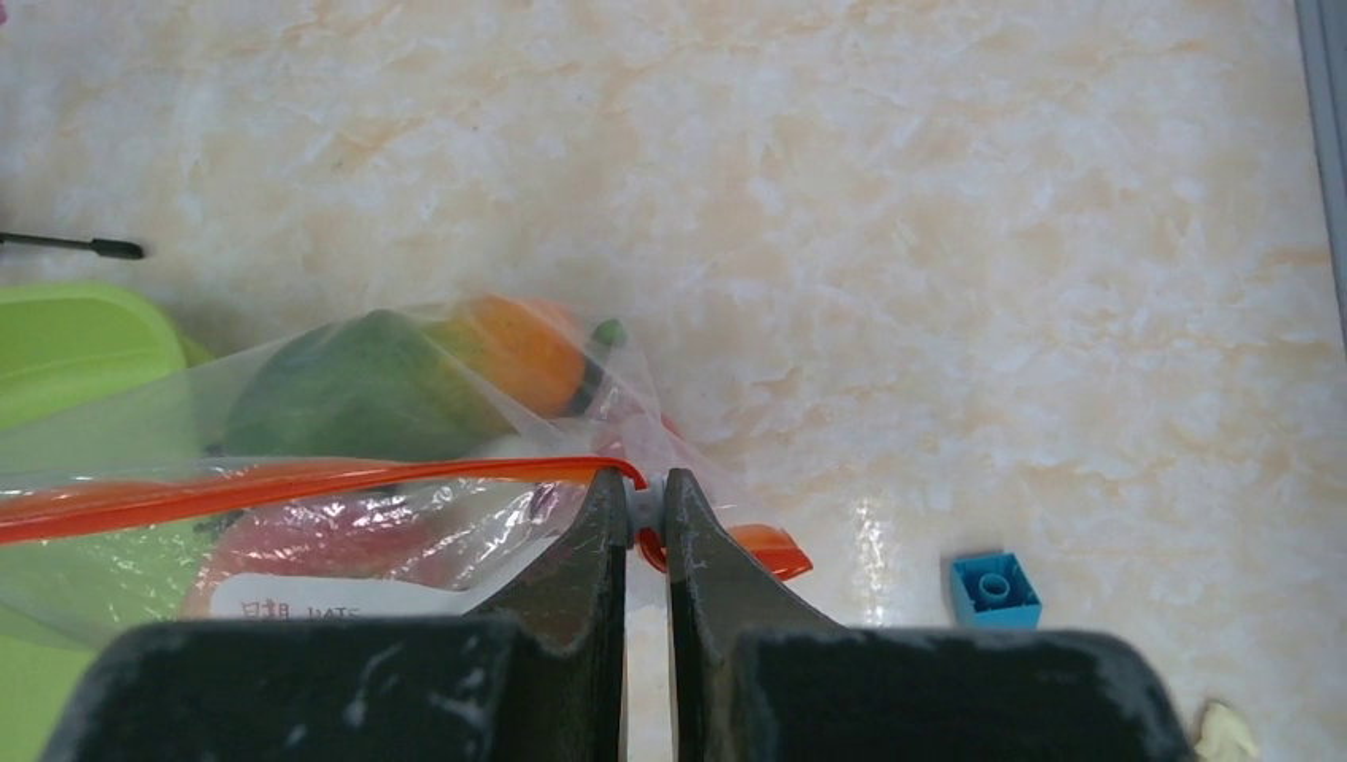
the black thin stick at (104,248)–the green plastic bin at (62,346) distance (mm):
67
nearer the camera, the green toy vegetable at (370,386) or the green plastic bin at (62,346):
green toy vegetable
